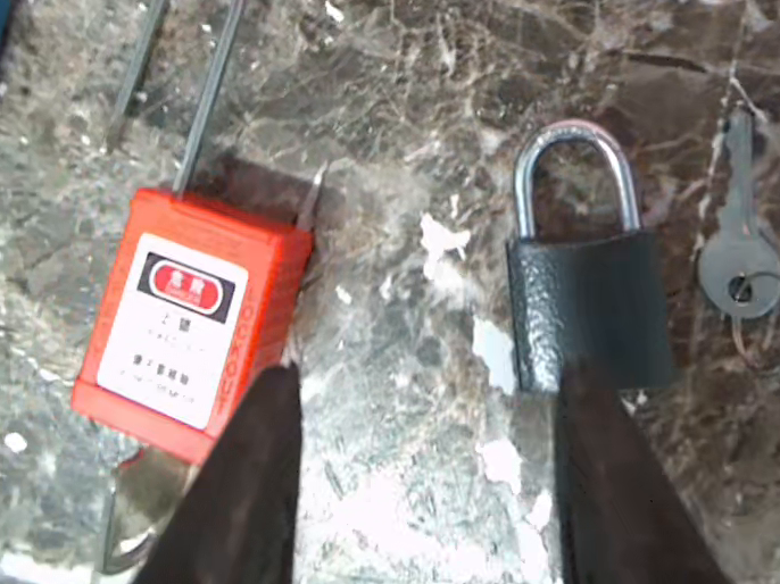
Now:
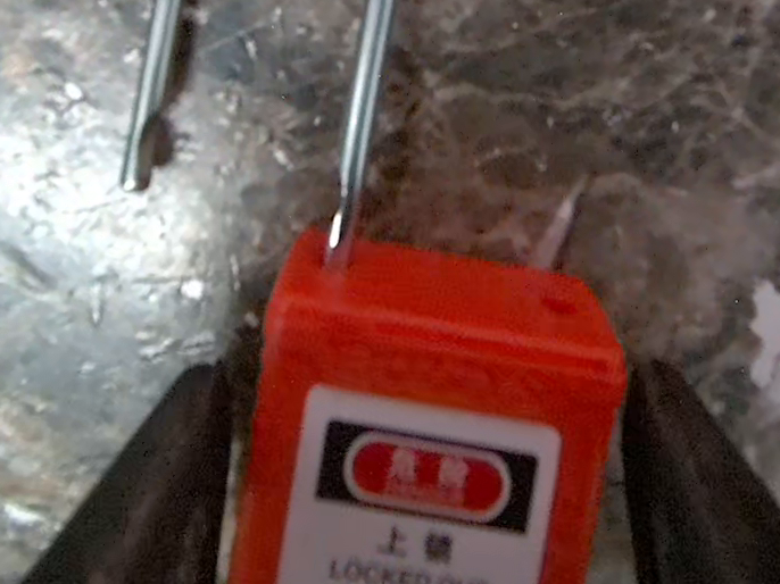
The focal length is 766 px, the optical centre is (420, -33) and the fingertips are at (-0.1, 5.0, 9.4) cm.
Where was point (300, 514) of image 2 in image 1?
[127, 298]
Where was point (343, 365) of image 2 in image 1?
[157, 225]
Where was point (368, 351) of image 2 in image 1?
[172, 214]
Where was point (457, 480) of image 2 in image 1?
[198, 290]
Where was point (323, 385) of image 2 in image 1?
[147, 233]
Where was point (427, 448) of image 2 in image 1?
[188, 272]
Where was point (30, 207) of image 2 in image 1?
[62, 201]
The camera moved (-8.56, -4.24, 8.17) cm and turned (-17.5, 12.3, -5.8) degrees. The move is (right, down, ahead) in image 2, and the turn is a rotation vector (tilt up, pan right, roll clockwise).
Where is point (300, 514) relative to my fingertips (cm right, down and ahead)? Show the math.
In image 1: (127, 298)
Lens distortion: small
Corrected for the turn = (127, 298) rotated by (17.5, -12.3, 5.8) degrees = (-72, 27)
Shift in y = 27 - 514 = -487 px
Pixels from centre = 27 - (-33) = 60 px
Depth = (focal length × move down - pixels from centre × move ahead) / shift = (766 × (-4.24) - 60 × 8.17) / (-487) = (-3247.84 - 490.2) / (-487) = -3738.04 / (-487) = 7.7 cm
Right of the camera ≈ -1.2 cm
Down from the camera ≈ 5.1 cm
From the fingertips = (right, down, depth) - fingertips = (-1.2, 5.1, 7.7) - (-0.1, 5.0, 9.4) = (-1.1, 0.1, -1.7) cm
Would the fingertips close on that exact spot? yes
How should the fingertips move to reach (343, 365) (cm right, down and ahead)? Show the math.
In image 1: (157, 225)
Lens distortion: small
Corrected for the turn = (157, 225) rotated by (17.5, -12.3, 5.8) degrees = (-41, -42)
Shift in y = -42 - 365 = -407 px
Pixels from centre = -42 - (-33) = -9 px
Depth = (focal length × move down - pixels from centre × move ahead) / shift = (766 × (-4.24) - (-9) × 8.17) / (-407) = (-3247.84 - (-73.53)) / (-407) = -3174.31 / (-407) = 7.8 cm
Right of the camera ≈ -0.8 cm
Down from the camera ≈ 3.8 cm
From the fingertips = (right, down, depth) - fingertips = (-0.8, 3.8, 7.8) - (-0.1, 5.0, 9.4) = (-0.7, -1.2, -1.6) cm
Would the fingertips close on that exact spot? no
